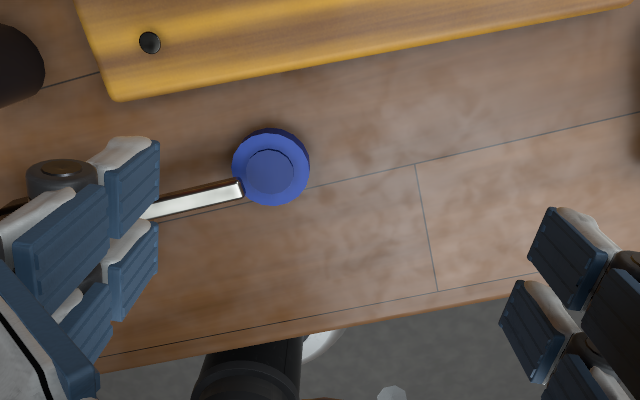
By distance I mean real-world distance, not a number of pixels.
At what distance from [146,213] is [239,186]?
8.1 centimetres

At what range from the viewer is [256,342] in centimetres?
48.5

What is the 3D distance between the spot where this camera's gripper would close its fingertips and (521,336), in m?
0.065

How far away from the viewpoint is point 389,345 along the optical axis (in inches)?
55.90

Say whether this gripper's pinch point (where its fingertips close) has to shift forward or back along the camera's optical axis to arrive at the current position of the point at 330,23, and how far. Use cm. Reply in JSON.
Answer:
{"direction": "forward", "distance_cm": 18.0}

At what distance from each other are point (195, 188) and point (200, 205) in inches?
0.56

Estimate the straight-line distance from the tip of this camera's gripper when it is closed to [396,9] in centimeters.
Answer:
23.5

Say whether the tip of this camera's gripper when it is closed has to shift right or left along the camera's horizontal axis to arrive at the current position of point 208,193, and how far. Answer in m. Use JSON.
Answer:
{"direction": "left", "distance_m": 0.097}

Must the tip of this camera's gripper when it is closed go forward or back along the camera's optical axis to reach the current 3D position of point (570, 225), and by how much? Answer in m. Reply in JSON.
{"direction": "back", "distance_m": 0.019}

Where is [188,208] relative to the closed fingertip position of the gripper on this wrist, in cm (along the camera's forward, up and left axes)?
(21.8, 0.6, 11.4)

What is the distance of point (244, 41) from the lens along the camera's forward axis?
33.6cm

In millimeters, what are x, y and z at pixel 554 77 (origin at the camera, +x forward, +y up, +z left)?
(360, 97, -186)

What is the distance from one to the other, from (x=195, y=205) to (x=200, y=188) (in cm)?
1.5

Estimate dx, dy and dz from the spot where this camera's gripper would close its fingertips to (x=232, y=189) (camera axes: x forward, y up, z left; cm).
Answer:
(21.0, 2.1, 7.7)

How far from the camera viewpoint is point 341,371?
4.826ft

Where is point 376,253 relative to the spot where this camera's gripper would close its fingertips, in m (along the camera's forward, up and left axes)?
(0.284, -0.038, -0.046)

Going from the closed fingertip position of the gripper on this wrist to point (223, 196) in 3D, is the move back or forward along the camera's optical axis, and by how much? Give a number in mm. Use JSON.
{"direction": "forward", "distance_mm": 213}

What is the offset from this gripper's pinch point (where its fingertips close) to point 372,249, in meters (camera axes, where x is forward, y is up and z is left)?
(0.283, -0.034, -0.042)

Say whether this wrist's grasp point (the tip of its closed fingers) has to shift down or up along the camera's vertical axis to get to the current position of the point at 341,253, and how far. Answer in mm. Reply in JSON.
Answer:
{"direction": "down", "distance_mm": 38}

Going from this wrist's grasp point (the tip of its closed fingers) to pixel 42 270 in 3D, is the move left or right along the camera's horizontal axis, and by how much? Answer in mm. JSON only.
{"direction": "left", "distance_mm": 60}
